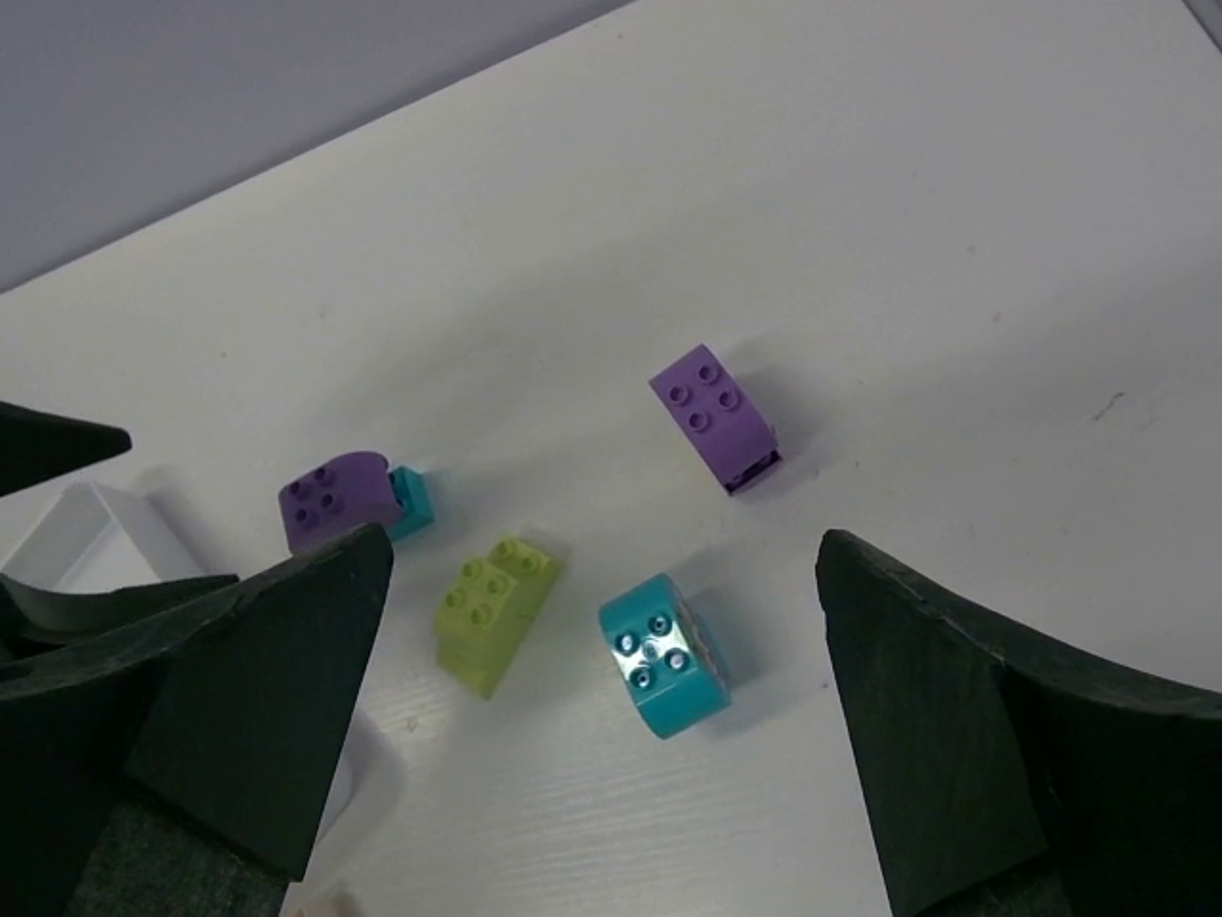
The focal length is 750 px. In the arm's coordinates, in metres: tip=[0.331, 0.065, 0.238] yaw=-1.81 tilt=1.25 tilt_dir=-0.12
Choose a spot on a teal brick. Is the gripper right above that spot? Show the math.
Teal brick: pixel (663, 656)
Where the gripper would land: (779, 651)
Gap right in the picture ≈ -0.036 m
Gap up in the picture ≈ -0.007 m
Picture right, in the arm's axes = (cos(yaw), sin(yaw)) = (cos(-1.81), sin(-1.81)) = (-0.237, -0.972)
Picture up, in the arm's axes = (-sin(yaw), cos(yaw)) = (0.972, -0.237)
Move = gap right · picture right + gap up · picture up = -0.036 · (-0.237, -0.972) + (-0.007) · (0.972, -0.237) = (0.002, 0.037) m
Target = tip + move = (0.331, 0.065) + (0.002, 0.037) = (0.333, 0.102) m
Length of the move = √(0.002² + 0.037²) = 0.037 m
Lined up (within 0.02 m)? 0.037 ≥ 0.02, so no
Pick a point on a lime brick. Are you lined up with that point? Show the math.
Lime brick: pixel (497, 606)
Where the gripper would land: (779, 651)
Gap right in the picture ≈ -0.124 m
Gap up in the picture ≈ 0.019 m
Picture right, in the arm's axes = (cos(yaw), sin(yaw)) = (cos(-1.81), sin(-1.81)) = (-0.237, -0.972)
Picture up, in the arm's axes = (-sin(yaw), cos(yaw)) = (0.972, -0.237)
Move = gap right · picture right + gap up · picture up = -0.124 · (-0.237, -0.972) + 0.019 · (0.972, -0.237) = (0.048, 0.116) m
Target = tip + move = (0.331, 0.065) + (0.048, 0.116) = (0.379, 0.181) m
Length of the move = √(0.048² + 0.116²) = 0.126 m
Lined up (within 0.02 m)? 0.126 ≥ 0.02, so no
